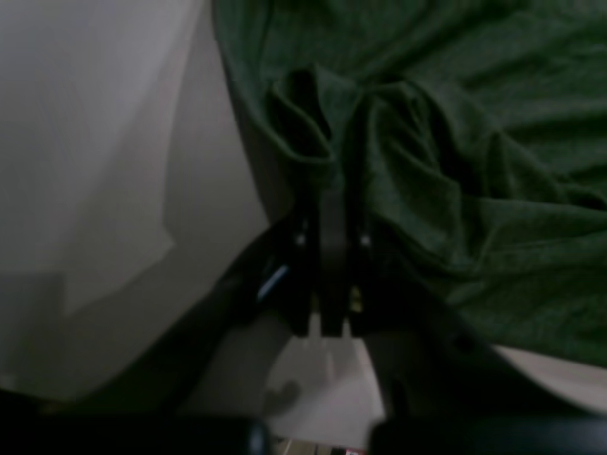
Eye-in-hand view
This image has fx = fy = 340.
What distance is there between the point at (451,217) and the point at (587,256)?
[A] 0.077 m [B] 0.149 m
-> [A] 0.077 m
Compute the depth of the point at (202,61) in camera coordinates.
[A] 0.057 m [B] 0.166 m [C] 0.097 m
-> [B] 0.166 m
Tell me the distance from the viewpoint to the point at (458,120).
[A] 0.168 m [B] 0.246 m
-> [A] 0.168 m
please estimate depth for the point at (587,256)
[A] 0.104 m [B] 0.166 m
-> [B] 0.166 m
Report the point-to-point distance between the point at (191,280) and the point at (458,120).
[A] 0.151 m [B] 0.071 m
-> [A] 0.151 m
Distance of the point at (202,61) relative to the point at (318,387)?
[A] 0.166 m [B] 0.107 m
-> [A] 0.166 m
